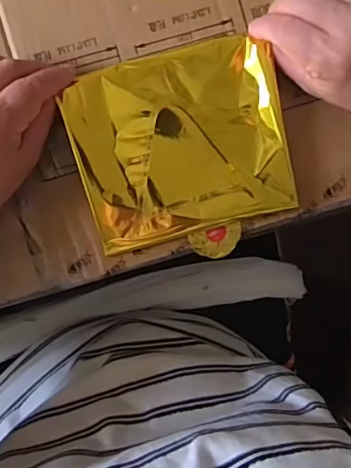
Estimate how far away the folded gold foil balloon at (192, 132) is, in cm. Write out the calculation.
Edge pixels: (75, 162), (281, 108)
True size ≈ 15.8 cm
Apparent size = √((281 − 75)² + (162 − 108)²) = 213 px
Focal length ≈ 490 px
Distance from the camera = focal length × true size ÷ apparent size = 490 × 15.8 ÷ 213 = 36.3 cm
